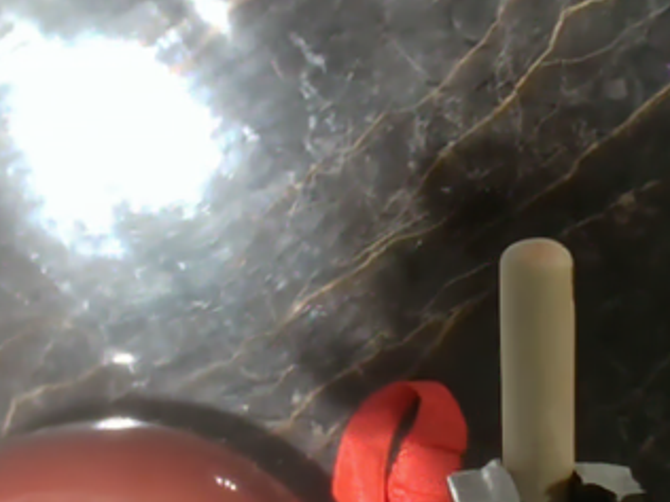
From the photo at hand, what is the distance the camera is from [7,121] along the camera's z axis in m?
0.36

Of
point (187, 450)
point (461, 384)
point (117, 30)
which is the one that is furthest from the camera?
point (461, 384)

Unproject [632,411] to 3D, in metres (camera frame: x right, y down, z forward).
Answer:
(0.122, 0.066, 0.388)

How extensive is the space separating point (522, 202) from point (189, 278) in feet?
0.44

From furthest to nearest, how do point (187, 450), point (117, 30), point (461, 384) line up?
point (461, 384), point (117, 30), point (187, 450)

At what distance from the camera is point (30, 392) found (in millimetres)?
370

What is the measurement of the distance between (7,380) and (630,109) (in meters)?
0.26

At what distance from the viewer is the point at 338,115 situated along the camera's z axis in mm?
367

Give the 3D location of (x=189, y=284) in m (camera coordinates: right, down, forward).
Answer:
(-0.056, 0.013, 0.370)

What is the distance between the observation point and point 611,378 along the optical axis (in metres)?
0.39

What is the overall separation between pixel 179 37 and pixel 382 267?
11.5 centimetres

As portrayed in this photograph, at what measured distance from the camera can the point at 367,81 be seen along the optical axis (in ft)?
1.20

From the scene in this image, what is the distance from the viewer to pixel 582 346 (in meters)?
0.38

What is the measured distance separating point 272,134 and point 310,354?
0.284 feet

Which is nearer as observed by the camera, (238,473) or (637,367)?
(238,473)

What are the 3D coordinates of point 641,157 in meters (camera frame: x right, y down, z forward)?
(0.121, -0.037, 0.376)

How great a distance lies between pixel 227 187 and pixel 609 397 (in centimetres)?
17.5

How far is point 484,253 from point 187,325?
119 millimetres

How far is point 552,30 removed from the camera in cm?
36.9

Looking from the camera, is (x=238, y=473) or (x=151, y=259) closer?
(x=238, y=473)

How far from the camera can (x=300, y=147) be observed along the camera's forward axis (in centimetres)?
36.7

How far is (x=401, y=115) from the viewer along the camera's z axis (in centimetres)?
36.9
